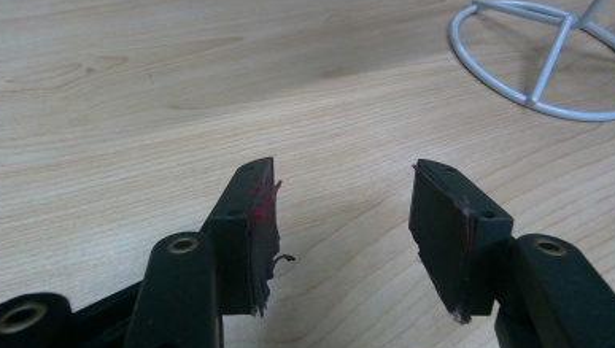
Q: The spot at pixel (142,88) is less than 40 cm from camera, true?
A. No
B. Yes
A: B
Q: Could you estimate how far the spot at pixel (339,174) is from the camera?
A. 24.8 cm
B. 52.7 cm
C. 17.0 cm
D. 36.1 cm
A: C
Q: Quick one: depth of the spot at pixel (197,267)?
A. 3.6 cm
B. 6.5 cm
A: B
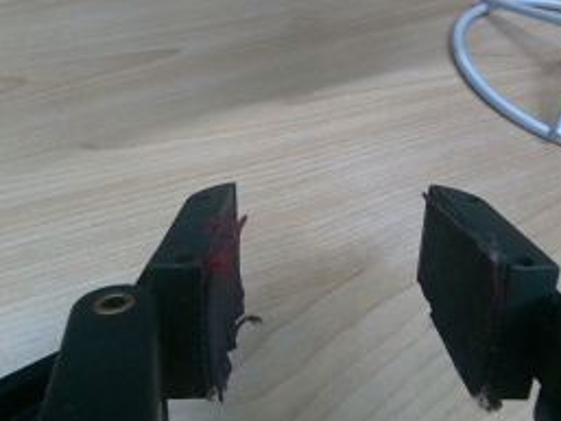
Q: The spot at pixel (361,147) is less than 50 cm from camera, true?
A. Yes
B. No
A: A
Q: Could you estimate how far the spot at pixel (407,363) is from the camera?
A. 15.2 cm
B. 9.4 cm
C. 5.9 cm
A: A
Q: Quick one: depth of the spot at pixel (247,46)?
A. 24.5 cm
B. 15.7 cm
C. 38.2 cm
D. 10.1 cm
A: A
